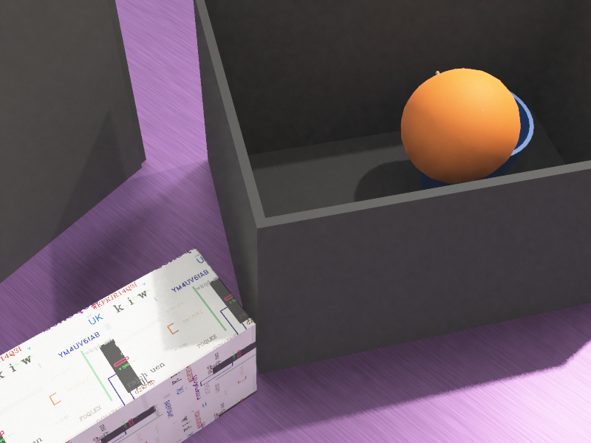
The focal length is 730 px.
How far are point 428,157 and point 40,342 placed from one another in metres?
0.257

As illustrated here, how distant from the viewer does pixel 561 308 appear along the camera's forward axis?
0.536 meters

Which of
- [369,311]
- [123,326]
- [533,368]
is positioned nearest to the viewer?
[123,326]

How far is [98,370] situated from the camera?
0.390 m

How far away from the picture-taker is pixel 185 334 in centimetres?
40.5

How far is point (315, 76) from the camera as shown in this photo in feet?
1.829

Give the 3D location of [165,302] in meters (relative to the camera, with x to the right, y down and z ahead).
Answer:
(-0.074, 0.046, 0.417)

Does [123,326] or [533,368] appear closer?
[123,326]

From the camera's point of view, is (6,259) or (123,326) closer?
(123,326)

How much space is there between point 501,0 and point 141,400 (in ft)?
1.260

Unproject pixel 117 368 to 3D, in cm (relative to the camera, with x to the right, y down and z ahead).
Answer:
(-9.6, 7.9, 39.2)

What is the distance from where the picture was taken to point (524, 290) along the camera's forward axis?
0.494 meters

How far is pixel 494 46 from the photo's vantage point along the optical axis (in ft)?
1.903

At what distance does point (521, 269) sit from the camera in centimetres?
46.8

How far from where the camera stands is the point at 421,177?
0.586 meters

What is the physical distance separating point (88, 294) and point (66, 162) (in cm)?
9.7

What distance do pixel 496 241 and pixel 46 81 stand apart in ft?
0.976

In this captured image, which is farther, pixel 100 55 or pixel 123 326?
pixel 100 55

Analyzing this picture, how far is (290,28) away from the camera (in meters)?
0.515

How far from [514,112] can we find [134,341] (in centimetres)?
27.0

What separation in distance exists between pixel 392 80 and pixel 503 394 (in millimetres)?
255

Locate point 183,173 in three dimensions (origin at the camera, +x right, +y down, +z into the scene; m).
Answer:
(-0.093, -0.039, 0.600)

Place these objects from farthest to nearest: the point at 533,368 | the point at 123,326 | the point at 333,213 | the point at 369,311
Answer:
the point at 533,368
the point at 369,311
the point at 123,326
the point at 333,213
